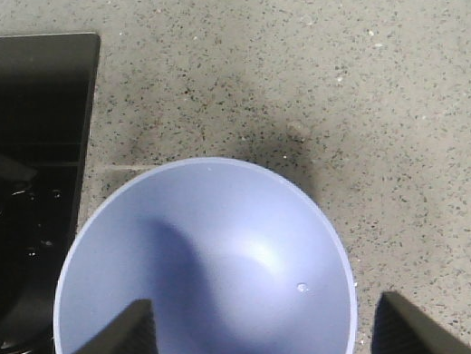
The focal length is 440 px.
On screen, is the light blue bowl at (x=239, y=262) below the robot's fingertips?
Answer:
No
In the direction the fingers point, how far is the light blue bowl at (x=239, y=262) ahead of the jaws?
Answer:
15.1 cm
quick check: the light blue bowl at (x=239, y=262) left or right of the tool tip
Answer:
Left
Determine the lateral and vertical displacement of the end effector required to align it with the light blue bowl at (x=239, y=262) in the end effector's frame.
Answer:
Left 1.6 cm / down 6.0 cm
